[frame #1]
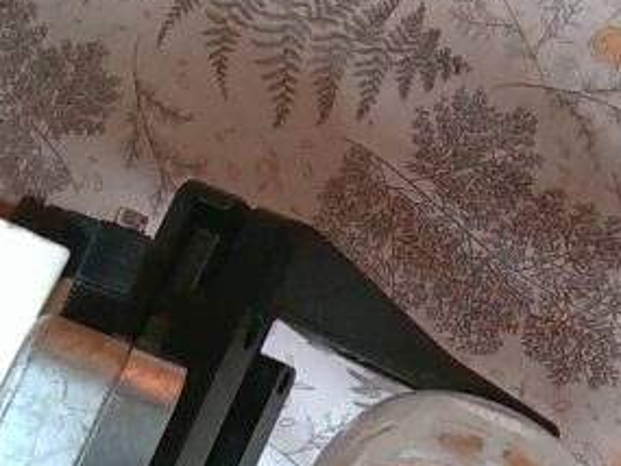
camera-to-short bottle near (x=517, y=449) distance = 16.3 cm
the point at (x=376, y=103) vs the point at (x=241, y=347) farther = the point at (x=376, y=103)
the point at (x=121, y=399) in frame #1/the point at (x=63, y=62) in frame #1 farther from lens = the point at (x=63, y=62) in frame #1
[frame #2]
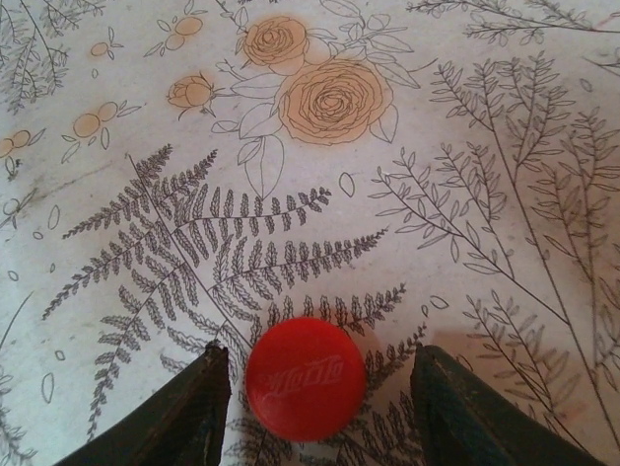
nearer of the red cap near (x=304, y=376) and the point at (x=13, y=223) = the red cap near (x=304, y=376)
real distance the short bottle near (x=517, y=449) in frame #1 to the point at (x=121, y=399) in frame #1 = 7.8 cm
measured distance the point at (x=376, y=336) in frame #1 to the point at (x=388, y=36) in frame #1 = 22.7 cm
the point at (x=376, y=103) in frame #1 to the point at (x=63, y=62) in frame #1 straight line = 15.1 cm
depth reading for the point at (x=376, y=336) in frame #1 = 19.0 cm
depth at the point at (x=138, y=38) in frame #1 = 41.8 cm
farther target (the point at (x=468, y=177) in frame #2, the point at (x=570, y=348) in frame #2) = the point at (x=468, y=177) in frame #2
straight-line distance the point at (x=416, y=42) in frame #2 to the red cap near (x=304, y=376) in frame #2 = 12.5 cm
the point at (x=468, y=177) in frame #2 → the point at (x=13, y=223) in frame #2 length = 16.2 cm
